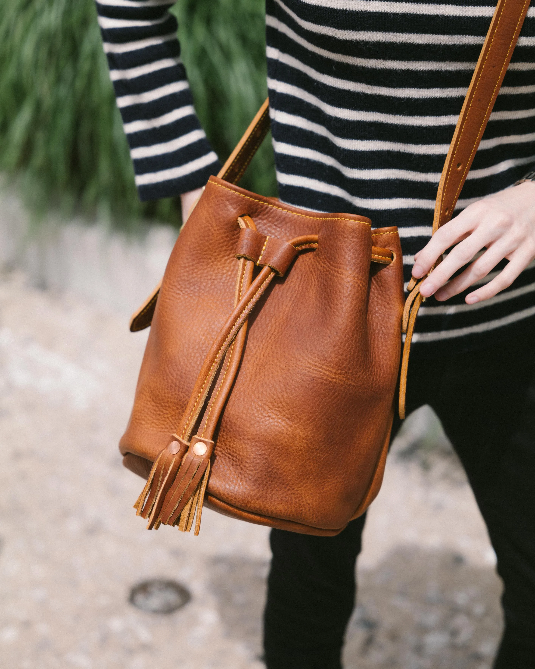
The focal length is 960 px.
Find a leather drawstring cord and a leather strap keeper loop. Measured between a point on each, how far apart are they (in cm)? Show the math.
Leather drawstring cord: at (215, 384), depth ≈ 70.0 cm
Leather strap keeper loop: at (265, 251), depth ≈ 70.9 cm
Offset in the image plane ≈ 10.4 cm
Depth offset = 70.9 − 70.0 = 0.9 cm
Straight-line distance = √(offset in the image plane² + depth offset²) = √(10.4² + 0.9²) = 10.4 cm
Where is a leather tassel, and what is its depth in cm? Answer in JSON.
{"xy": [188, 484], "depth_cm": 68.4}
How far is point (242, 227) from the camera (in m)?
0.716
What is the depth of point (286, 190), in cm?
76.8
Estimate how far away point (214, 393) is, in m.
0.699
